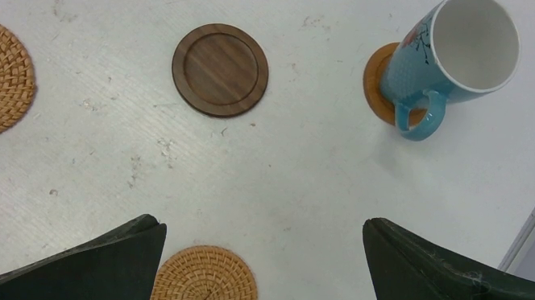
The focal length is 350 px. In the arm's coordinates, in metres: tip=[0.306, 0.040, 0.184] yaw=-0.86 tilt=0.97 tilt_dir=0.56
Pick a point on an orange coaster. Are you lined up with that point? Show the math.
Orange coaster: at (381, 106)
Spot straight below the gripper: (223, 218)
Gap right in the image ≈ 0.162 m
Gap up in the image ≈ 0.115 m
Image right, in the arm's axes = (cos(yaw), sin(yaw)) = (cos(-0.86), sin(-0.86)) = (0.652, -0.758)
Image up, in the arm's axes = (-sin(yaw), cos(yaw)) = (0.758, 0.652)
Move = gap right * image right + gap up * image up = 0.162 * (0.652, -0.758) + 0.115 * (0.758, 0.652) = (0.193, -0.048) m
New position = tip + move = (0.306, 0.040) + (0.193, -0.048) = (0.499, -0.008) m
Distance to move = sqrt(0.193^2 + (-0.048)^2) = 0.199 m
Lined up (within 0.02 m)? 0.199 >= 0.02, so no
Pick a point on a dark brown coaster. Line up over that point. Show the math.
Dark brown coaster: at (220, 68)
Spot straight below the gripper: (223, 218)
Gap right in the image ≈ -0.005 m
Gap up in the image ≈ 0.140 m
Image right, in the arm's axes = (cos(yaw), sin(yaw)) = (cos(-0.86), sin(-0.86)) = (0.652, -0.758)
Image up, in the arm's axes = (-sin(yaw), cos(yaw)) = (0.758, 0.652)
Move = gap right * image right + gap up * image up = -0.005 * (0.652, -0.758) + 0.140 * (0.758, 0.652) = (0.103, 0.095) m
New position = tip + move = (0.306, 0.040) + (0.103, 0.095) = (0.409, 0.135) m
Distance to move = sqrt(0.103^2 + 0.095^2) = 0.140 m
Lined up before moving (within 0.02 m)? 0.140 >= 0.02, so no
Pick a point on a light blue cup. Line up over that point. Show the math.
Light blue cup: at (424, 75)
Spot straight below the gripper: (223, 218)
Gap right in the image ≈ 0.152 m
Gap up in the image ≈ 0.115 m
Image right, in the arm's axes = (cos(yaw), sin(yaw)) = (cos(-0.86), sin(-0.86)) = (0.652, -0.758)
Image up, in the arm's axes = (-sin(yaw), cos(yaw)) = (0.758, 0.652)
Move = gap right * image right + gap up * image up = 0.152 * (0.652, -0.758) + 0.115 * (0.758, 0.652) = (0.186, -0.040) m
New position = tip + move = (0.306, 0.040) + (0.186, -0.040) = (0.492, 0.000) m
Distance to move = sqrt(0.186^2 + (-0.040)^2) = 0.190 m
Lined up before moving (within 0.02 m)? 0.190 >= 0.02, so no
